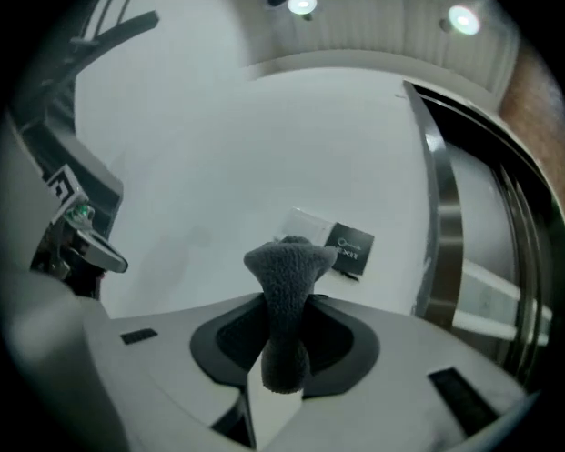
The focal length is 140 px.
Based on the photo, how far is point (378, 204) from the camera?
0.820 ft

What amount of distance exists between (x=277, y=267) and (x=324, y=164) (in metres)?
0.342

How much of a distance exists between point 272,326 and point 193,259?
12.34 inches

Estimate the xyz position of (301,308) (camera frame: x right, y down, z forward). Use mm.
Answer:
(12, 55, 83)

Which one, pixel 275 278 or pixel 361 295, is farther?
pixel 361 295

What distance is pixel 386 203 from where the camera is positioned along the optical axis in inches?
9.67

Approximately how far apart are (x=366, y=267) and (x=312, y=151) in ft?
1.137

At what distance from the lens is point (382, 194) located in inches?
10.12

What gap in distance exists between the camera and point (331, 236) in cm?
24.2

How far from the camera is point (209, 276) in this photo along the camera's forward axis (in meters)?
0.276

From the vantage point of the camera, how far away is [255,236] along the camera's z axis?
0.292 metres

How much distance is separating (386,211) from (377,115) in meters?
0.515

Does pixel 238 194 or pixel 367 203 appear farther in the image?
pixel 238 194

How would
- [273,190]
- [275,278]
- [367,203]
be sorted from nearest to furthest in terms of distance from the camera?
[275,278], [367,203], [273,190]

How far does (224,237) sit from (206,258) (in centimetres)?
6.8

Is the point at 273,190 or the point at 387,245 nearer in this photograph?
the point at 387,245

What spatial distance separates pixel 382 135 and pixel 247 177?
0.472 meters

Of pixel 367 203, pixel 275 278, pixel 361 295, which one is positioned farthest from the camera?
pixel 367 203

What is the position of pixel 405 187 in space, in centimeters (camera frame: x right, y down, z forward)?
(28.9, -8.8, 24.6)

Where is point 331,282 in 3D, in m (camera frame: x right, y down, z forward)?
(0.083, 0.096, 0.214)

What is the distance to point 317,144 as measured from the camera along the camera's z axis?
0.384m

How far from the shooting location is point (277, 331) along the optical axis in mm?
85

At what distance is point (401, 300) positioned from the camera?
0.165 m
